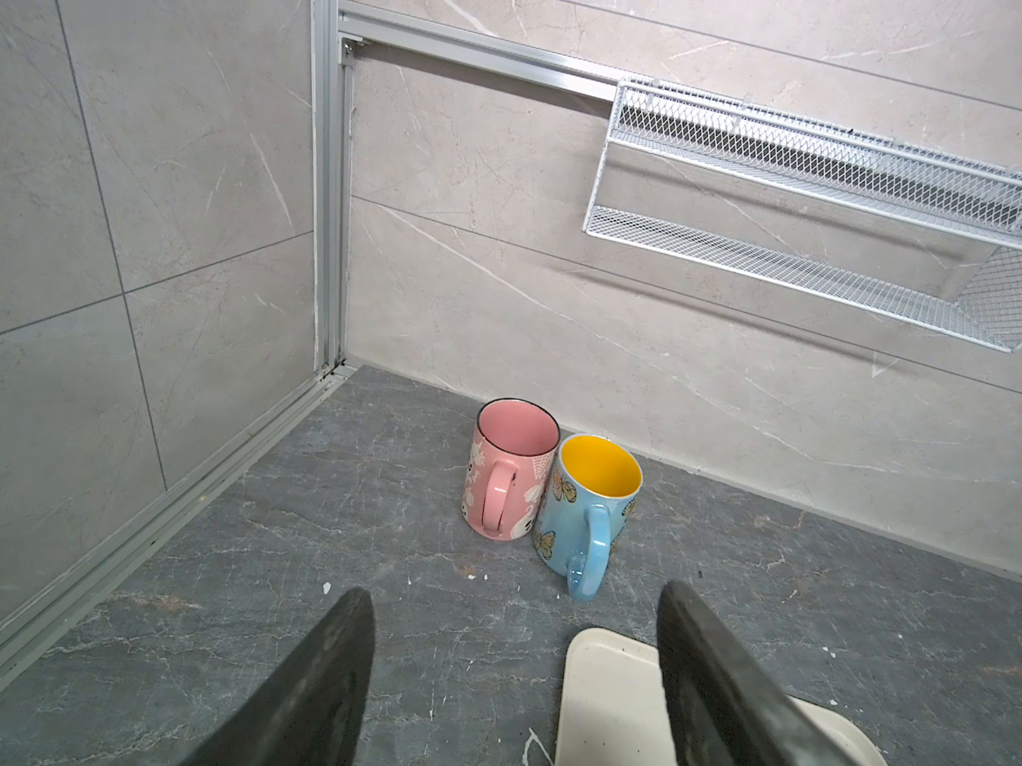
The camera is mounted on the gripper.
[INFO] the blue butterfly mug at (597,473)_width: 8 centimetres.
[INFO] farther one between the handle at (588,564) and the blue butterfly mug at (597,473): The blue butterfly mug.
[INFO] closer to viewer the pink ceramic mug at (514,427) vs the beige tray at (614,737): The beige tray.
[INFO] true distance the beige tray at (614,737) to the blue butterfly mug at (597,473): 21 centimetres.
